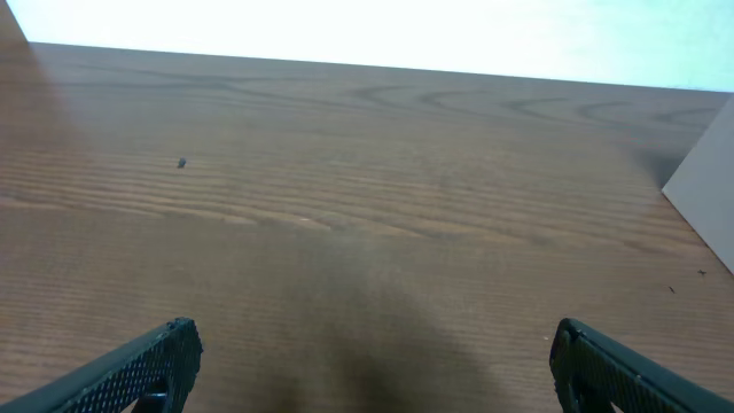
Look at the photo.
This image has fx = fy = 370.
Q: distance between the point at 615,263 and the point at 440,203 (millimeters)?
143 mm.

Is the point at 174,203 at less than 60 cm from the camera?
Yes.

